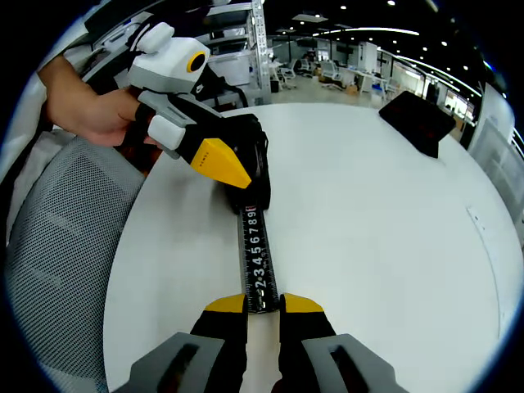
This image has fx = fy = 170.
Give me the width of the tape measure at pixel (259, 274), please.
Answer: roughly 21 mm
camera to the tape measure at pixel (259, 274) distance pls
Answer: roughly 118 mm
